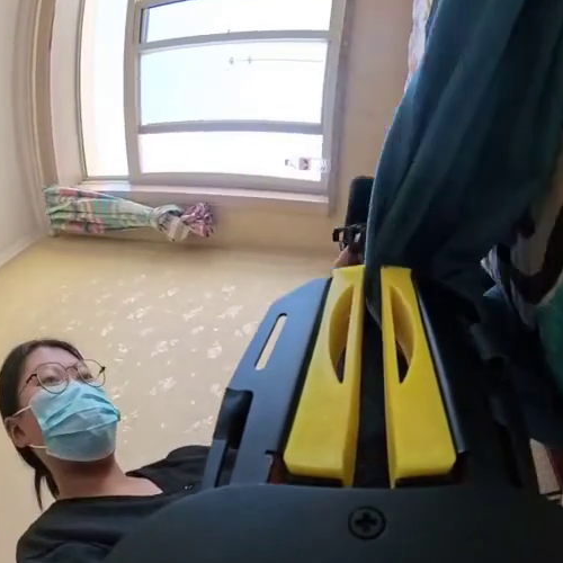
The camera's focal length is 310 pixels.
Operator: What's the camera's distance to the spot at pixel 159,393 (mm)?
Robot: 981 millimeters
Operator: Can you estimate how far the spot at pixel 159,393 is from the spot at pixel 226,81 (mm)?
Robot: 1566 millimeters
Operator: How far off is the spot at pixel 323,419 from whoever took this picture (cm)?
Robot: 6.8 centimeters
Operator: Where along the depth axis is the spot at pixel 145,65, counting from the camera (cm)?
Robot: 164.0 centimeters
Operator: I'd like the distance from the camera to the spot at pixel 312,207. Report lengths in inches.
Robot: 62.8 inches
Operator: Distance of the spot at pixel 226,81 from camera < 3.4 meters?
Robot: Yes
